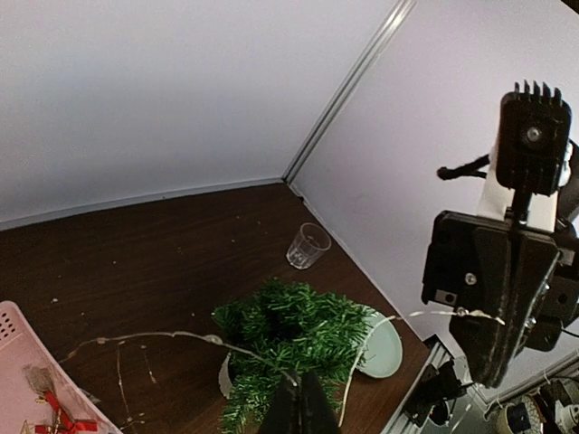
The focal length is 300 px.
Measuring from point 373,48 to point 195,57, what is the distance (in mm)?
526

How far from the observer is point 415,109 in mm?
744

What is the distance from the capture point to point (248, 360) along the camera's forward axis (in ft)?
1.03

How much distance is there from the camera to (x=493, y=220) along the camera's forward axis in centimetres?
15.6

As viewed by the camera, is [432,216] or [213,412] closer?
[213,412]

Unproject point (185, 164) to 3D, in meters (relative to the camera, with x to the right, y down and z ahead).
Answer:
(-0.268, -0.149, 0.687)

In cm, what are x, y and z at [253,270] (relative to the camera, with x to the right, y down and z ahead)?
(-9.8, 10.0, 67.0)

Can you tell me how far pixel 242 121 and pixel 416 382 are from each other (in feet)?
2.57

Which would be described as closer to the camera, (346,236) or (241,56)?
(241,56)

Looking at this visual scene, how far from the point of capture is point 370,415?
537 millimetres

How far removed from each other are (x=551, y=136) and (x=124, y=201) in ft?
2.35

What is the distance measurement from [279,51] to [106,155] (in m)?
0.43

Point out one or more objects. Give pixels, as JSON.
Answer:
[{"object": "thin wire", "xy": [161, 334]}]

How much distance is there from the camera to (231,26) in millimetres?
478

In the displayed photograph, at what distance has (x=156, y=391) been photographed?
387 mm

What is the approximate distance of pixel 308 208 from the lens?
1.03 metres

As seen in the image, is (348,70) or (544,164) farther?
(348,70)

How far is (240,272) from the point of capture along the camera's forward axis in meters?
0.65
